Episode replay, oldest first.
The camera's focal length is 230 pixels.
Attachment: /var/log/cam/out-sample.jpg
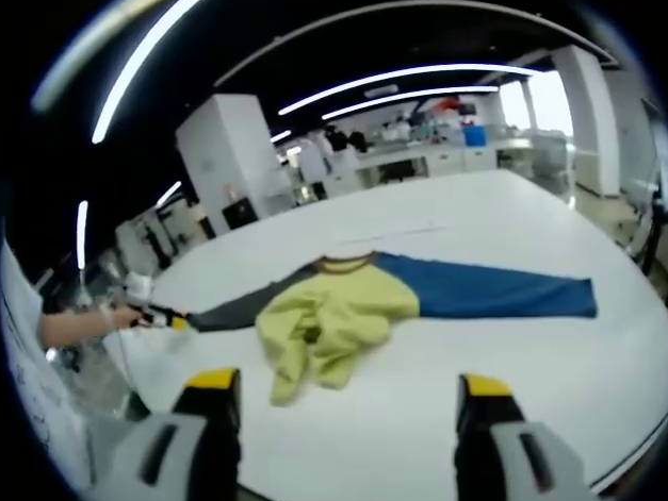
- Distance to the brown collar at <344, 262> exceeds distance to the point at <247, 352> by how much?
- About 15.8 cm.
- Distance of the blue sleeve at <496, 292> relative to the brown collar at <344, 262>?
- About 32.4 cm.
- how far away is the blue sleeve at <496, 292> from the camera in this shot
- About 26.8 cm.
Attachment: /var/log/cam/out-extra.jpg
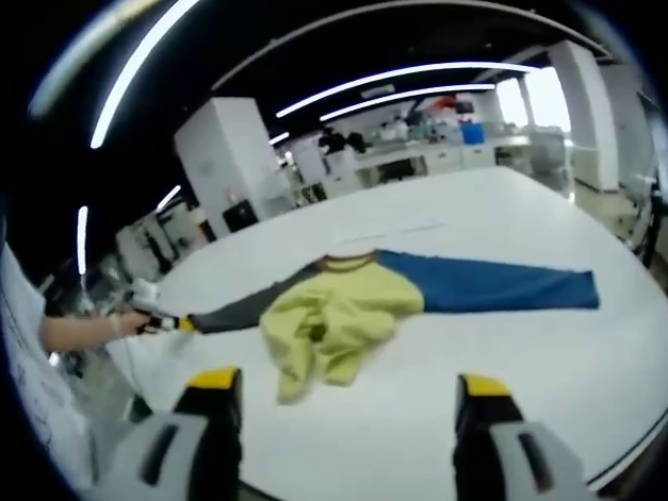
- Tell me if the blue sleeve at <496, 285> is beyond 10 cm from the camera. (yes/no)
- Yes.
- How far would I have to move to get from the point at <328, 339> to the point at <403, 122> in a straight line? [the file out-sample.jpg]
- About 665.8 cm.
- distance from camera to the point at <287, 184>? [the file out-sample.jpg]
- About 270.5 cm.
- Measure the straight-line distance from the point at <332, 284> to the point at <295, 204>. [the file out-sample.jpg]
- About 310.0 cm.
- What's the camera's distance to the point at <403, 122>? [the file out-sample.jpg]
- About 537.3 cm.
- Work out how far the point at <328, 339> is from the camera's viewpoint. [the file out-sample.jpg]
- About 25.9 cm.
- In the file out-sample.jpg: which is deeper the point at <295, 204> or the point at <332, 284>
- The point at <295, 204>.
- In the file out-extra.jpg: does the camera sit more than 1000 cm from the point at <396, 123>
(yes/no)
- No.
